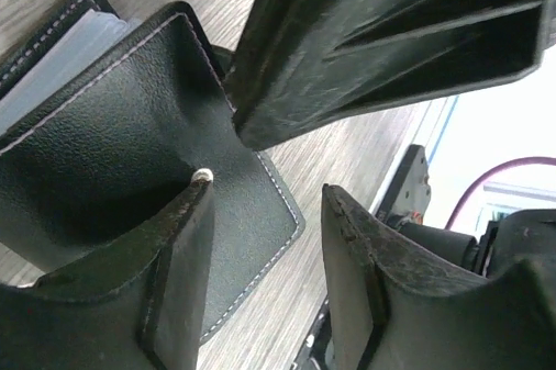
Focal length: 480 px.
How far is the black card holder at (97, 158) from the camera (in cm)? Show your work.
Real size ≈ 7.3 cm
Opposite edges: (43, 269), (218, 65)
Size in the image = sqrt((218 - 43)^2 + (269 - 65)^2) = 269 px
Depth = focal length * real size / size in the image = 480 * 7.3 / 269 = 13.0 cm
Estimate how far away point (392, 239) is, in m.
0.095
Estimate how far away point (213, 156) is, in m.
0.149
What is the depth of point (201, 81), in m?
0.140
